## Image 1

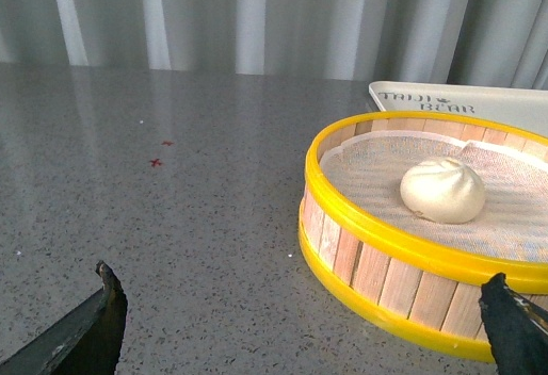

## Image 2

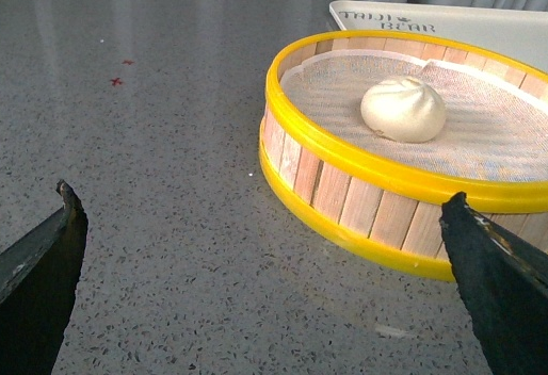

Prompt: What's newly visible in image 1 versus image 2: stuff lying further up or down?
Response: up

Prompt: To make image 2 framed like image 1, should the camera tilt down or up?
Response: up

